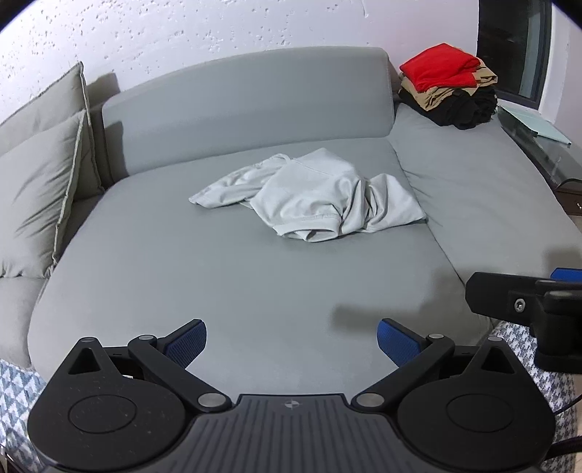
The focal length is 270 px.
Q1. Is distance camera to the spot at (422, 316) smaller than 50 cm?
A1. yes

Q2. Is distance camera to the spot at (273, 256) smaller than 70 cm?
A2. yes

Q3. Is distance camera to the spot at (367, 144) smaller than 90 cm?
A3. yes

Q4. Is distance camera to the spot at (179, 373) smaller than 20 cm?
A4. yes

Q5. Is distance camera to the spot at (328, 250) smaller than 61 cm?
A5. yes

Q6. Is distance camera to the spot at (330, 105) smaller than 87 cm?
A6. yes

